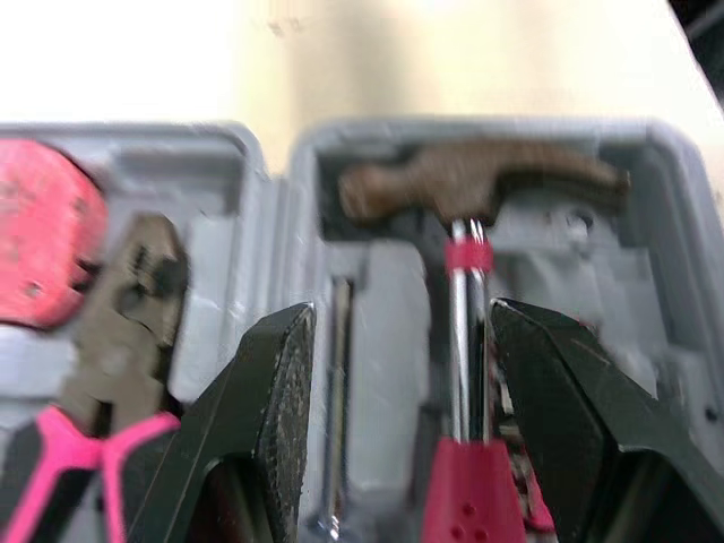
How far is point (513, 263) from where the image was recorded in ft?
0.427

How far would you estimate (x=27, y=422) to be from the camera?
0.111m

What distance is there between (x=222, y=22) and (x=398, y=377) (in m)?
0.168

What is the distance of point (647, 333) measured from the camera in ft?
0.411

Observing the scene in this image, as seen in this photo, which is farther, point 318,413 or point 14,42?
point 14,42

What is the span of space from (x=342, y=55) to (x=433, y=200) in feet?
0.296

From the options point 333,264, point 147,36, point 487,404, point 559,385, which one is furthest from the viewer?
point 147,36

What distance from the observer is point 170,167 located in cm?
14.4

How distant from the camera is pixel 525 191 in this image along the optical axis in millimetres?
143

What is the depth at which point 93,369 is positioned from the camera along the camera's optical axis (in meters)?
0.116

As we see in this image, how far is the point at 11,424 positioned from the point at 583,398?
0.139 meters

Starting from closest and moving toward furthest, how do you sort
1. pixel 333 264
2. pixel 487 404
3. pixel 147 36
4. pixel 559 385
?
pixel 559 385 < pixel 487 404 < pixel 333 264 < pixel 147 36

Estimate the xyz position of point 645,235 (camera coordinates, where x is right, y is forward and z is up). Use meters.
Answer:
(0.085, 0.136, 0.011)

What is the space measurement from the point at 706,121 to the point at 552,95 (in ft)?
0.182

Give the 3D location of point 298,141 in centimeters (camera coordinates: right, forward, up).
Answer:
(-2.2, 13.9, 4.1)

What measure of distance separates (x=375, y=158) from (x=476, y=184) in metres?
0.033

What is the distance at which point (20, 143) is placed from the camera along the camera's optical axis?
139mm

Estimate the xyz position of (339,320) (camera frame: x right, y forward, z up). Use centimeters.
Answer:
(-0.7, 12.2, -1.3)

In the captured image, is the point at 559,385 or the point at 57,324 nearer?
the point at 559,385

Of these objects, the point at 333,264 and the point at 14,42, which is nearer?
the point at 333,264

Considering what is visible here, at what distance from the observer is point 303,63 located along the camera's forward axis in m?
0.178

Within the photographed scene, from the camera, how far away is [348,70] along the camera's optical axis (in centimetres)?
17.6

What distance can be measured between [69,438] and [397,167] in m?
0.112
